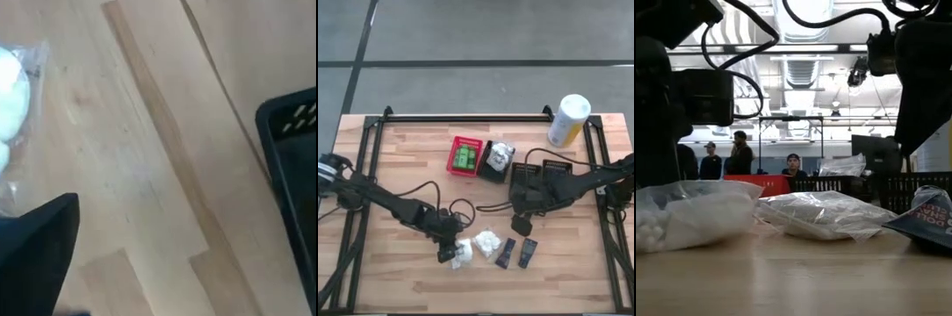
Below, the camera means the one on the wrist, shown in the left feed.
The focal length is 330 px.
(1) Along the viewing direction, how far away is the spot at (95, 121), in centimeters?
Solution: 19.4
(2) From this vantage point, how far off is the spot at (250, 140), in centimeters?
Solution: 18.5
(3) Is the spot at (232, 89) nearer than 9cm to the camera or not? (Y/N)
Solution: N
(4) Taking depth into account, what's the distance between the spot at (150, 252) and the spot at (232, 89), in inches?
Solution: 4.0
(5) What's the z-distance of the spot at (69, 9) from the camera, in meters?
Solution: 0.199
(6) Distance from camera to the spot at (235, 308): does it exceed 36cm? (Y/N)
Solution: N
